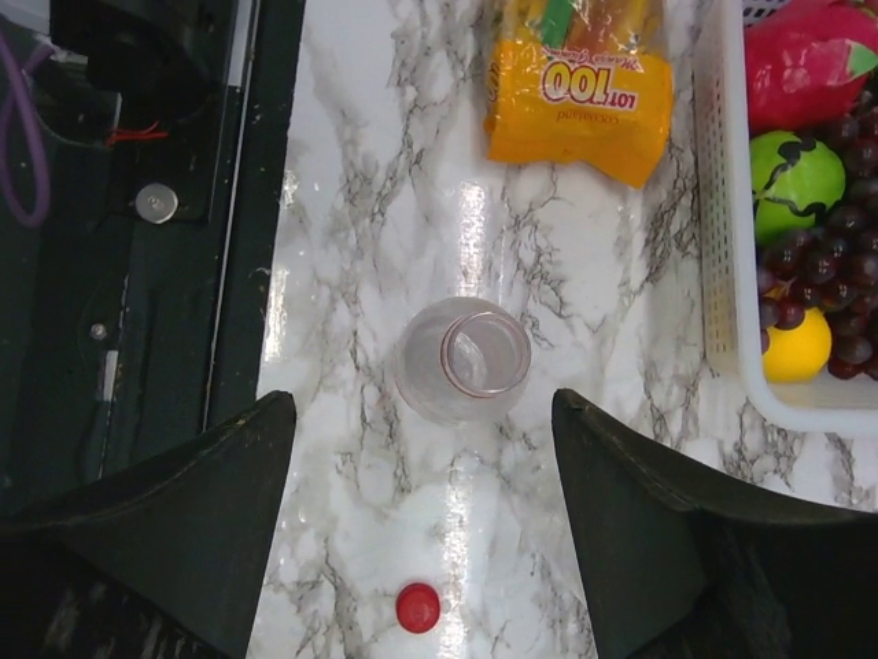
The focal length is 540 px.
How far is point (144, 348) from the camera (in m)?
0.39
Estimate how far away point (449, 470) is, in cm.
40.0
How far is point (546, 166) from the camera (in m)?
0.43
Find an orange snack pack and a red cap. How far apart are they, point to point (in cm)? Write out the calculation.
Orange snack pack: pixel (580, 89), depth ≈ 36.5 cm
Red cap: pixel (419, 607), depth ≈ 37.8 cm
Offset in the image plane ≈ 37.6 cm
Depth offset = 37.8 − 36.5 = 1.3 cm
Total distance = √(offset in the image plane² + depth offset²) = √(37.6² + 1.3²) = 37.6 cm
